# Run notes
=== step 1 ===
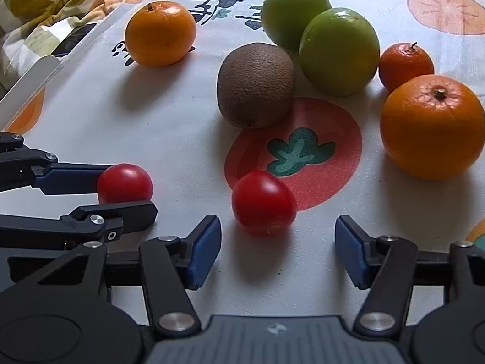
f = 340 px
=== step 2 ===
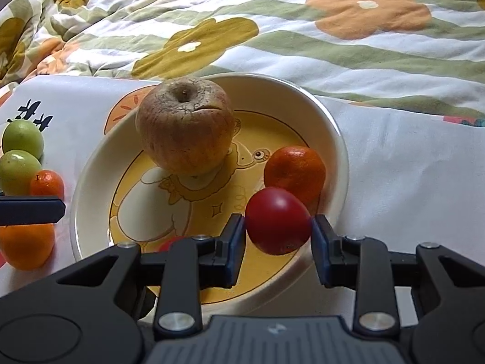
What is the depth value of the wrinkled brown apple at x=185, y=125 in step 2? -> 21 centimeters.
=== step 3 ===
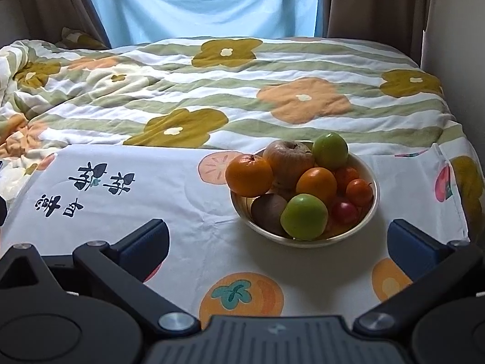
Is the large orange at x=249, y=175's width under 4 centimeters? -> No.
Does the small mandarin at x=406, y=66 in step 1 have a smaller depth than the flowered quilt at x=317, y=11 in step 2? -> Yes.
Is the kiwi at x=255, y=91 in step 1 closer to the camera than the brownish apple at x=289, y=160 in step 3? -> Yes.
